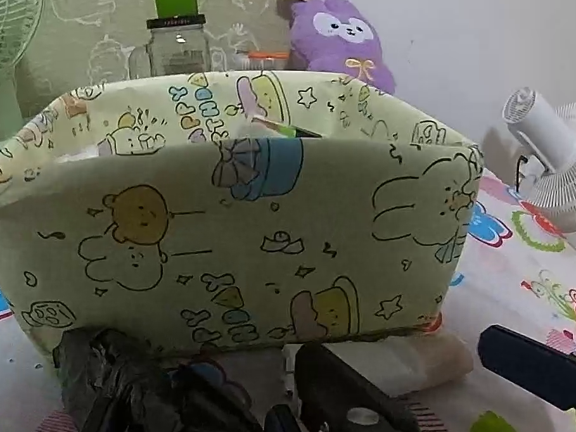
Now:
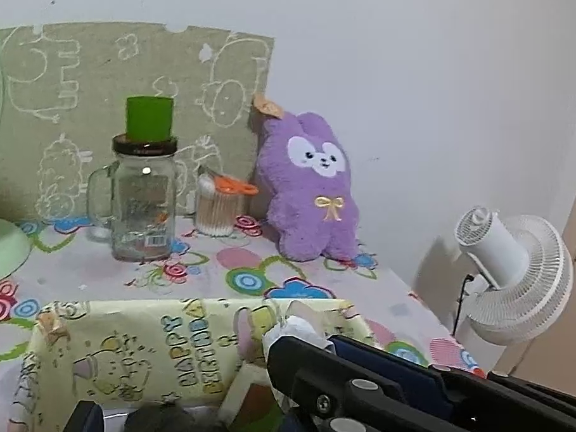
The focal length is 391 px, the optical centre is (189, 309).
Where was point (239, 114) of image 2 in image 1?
[266, 3]
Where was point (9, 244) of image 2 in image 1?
hidden
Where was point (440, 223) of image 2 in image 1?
[489, 108]
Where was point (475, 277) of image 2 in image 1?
[529, 159]
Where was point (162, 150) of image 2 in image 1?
[190, 20]
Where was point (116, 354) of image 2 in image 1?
[133, 124]
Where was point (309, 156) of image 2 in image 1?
[335, 26]
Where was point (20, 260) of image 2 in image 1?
hidden
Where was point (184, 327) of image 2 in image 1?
[192, 93]
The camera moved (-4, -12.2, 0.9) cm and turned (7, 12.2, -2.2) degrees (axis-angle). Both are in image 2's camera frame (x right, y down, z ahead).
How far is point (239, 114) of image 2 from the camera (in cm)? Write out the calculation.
Match in image 1: (266, 3)
Lens distortion: too large to triangulate
Estimated depth ≈ 50.9 cm
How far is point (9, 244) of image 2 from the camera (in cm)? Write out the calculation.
Match in image 1: hidden, so can't triangulate
Estimated depth ≈ 43.5 cm
